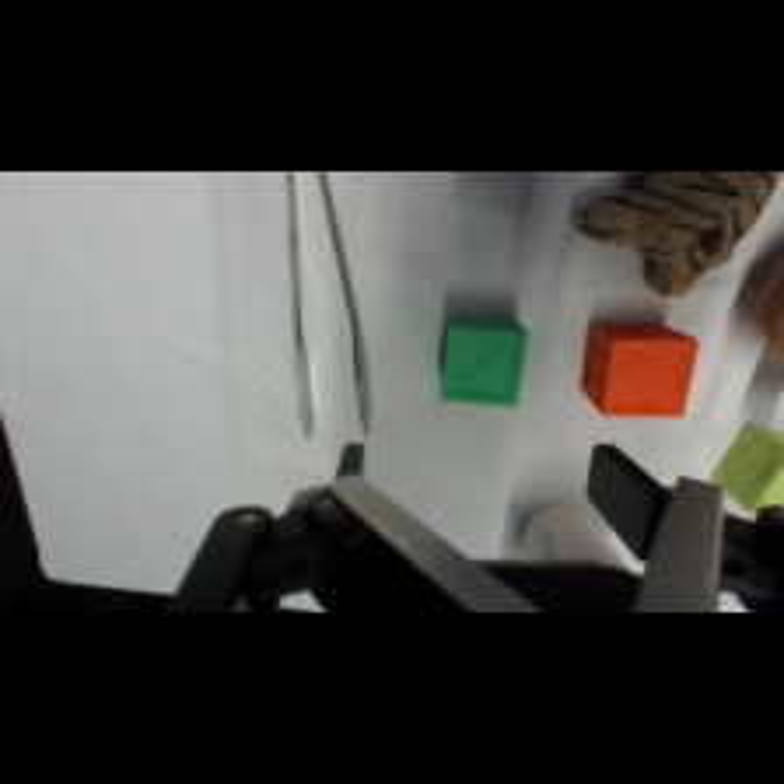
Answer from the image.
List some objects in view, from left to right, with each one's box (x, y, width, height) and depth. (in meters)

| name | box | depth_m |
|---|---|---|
| green cube block | [441, 315, 87, 91] | 0.298 |
| white cylinder | [522, 504, 104, 66] | 0.357 |
| tiger plush toy | [581, 172, 199, 126] | 0.239 |
| orange cube block | [581, 326, 119, 90] | 0.289 |
| green cube block | [714, 424, 70, 90] | 0.326 |

